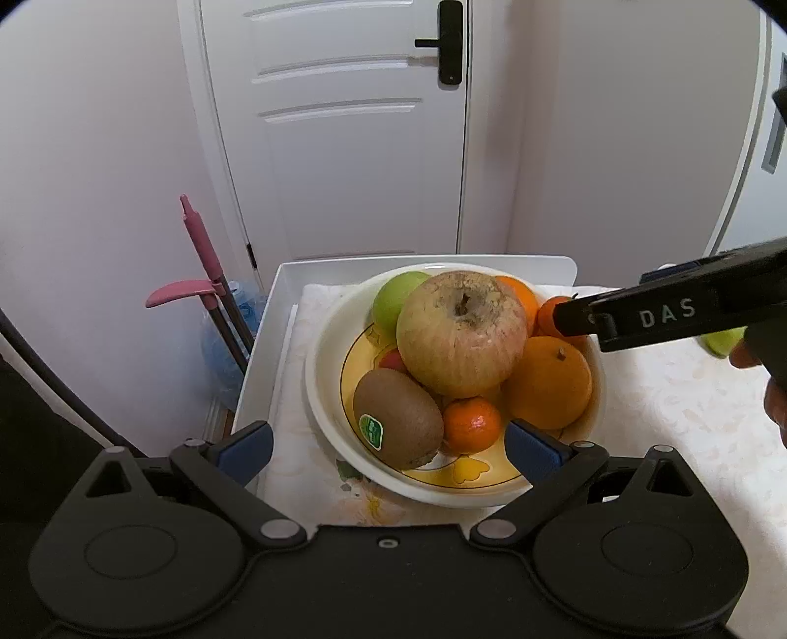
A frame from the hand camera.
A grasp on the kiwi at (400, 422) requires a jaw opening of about 5.7 centimetres.
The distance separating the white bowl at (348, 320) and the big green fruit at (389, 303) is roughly 4.2 centimetres.
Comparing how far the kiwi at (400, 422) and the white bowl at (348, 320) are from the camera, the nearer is the kiwi.
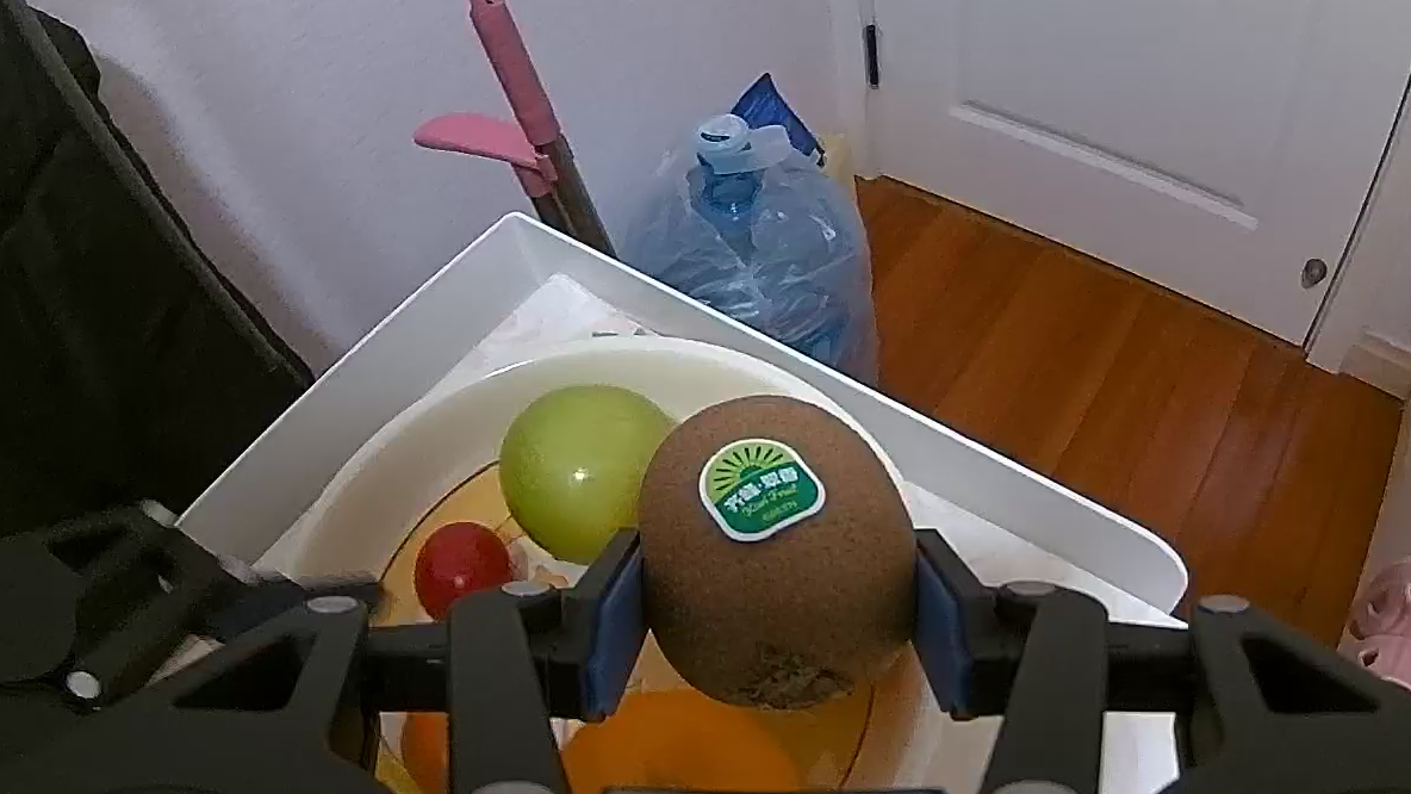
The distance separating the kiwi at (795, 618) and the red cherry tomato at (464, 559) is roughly 15.8 centimetres.
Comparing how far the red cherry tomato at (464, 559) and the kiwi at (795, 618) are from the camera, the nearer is the kiwi.
